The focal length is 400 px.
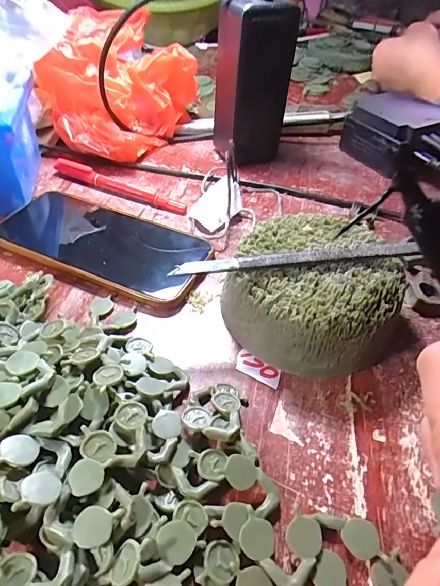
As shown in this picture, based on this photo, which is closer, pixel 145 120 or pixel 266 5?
pixel 266 5

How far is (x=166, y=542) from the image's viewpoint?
153mm

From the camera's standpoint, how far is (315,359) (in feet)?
0.745

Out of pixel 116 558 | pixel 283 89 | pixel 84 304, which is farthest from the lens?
pixel 283 89

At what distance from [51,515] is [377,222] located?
12.69 inches

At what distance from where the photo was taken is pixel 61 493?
0.520 ft

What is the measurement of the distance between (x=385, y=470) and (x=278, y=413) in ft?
0.190

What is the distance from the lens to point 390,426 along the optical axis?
214mm

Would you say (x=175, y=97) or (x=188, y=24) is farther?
(x=188, y=24)

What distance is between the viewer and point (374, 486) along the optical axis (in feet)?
0.625

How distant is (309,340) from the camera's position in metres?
0.220

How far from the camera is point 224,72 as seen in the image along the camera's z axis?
38.1 cm

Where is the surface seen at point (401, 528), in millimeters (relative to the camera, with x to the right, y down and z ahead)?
(81, 106, 177)

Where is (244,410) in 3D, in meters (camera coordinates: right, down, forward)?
(0.013, 0.065, 0.216)

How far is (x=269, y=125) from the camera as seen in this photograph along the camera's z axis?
40.4cm

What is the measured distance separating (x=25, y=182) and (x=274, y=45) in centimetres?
24.0

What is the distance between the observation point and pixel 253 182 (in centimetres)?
38.9

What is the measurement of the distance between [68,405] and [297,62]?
615mm

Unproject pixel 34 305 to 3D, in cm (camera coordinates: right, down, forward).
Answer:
(-11.4, 0.8, 24.0)

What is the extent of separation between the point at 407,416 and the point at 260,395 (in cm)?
8.0

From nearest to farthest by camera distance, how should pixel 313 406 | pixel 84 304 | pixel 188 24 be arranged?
1. pixel 313 406
2. pixel 84 304
3. pixel 188 24

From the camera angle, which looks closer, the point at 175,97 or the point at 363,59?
the point at 175,97

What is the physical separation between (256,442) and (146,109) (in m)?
0.358
